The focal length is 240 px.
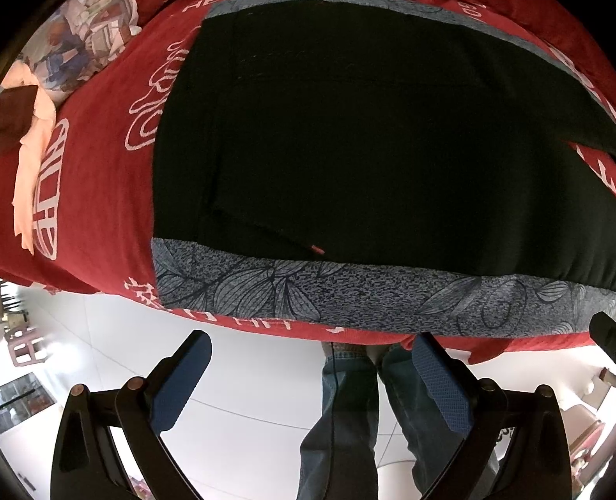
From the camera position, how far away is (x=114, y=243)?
212 mm

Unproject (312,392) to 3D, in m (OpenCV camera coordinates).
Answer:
(0.012, 0.457, 0.675)

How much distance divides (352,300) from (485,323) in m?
0.123

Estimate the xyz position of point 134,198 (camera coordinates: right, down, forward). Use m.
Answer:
(-0.174, -0.055, 0.192)

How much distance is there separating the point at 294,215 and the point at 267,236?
0.077ft

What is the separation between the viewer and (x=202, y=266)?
174mm

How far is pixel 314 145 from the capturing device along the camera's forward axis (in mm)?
149

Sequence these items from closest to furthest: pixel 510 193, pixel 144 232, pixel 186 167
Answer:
pixel 510 193
pixel 186 167
pixel 144 232

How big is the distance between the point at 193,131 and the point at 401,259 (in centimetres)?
18.8

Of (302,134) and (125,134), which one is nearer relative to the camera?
(302,134)

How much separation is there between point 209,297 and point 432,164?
19.3 centimetres

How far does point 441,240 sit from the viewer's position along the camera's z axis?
0.147 meters

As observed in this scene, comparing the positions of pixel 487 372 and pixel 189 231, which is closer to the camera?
pixel 189 231

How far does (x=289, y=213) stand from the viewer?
15.7 centimetres

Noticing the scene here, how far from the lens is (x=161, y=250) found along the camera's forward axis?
0.173m

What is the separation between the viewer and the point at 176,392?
0.074 m

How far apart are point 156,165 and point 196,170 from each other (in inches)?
2.09

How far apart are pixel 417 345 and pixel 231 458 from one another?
110.8cm

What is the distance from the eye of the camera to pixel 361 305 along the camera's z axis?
16.8 centimetres

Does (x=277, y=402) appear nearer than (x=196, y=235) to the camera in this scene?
No

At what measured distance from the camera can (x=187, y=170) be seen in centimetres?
16.5

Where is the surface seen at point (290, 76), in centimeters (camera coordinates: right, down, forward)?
(-1.3, -13.1, 14.7)

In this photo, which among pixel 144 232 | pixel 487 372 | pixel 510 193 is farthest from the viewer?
pixel 487 372
